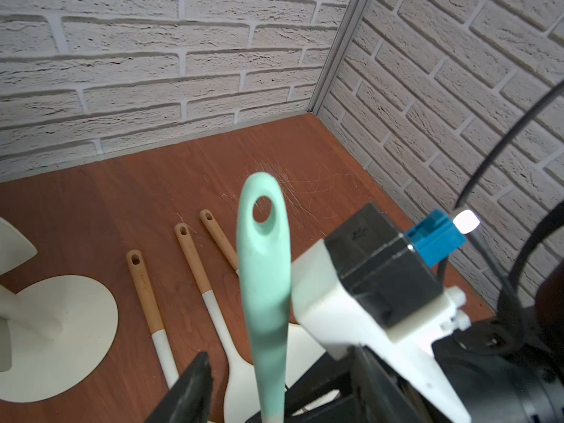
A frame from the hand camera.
Check: point 147,177 nearer than 30 centimeters to camera?
(1) Yes (2) No
(2)

Check: point 383,376 nearer than 10 centimeters to camera?
(1) No (2) Yes
(2)

Check: point 106,294 nearer than 60 centimeters to camera?
(1) No (2) Yes
(2)

